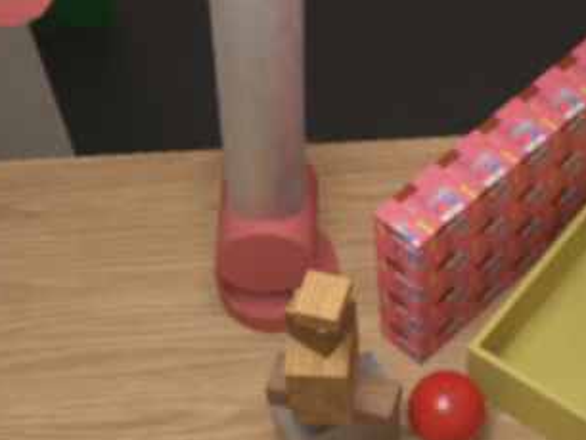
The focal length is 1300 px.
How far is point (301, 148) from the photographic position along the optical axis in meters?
1.14

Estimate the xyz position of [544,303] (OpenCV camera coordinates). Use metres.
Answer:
(0.253, 0.083, 1.285)

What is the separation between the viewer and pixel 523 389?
1.16 metres

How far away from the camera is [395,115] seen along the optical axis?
2.39 metres

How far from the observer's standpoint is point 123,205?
4.644ft

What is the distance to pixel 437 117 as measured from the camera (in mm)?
2382

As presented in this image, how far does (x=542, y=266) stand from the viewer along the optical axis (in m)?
1.23

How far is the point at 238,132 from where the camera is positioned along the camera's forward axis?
110.2cm

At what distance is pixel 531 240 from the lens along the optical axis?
50.05 inches

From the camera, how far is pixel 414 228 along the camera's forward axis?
1.11 m
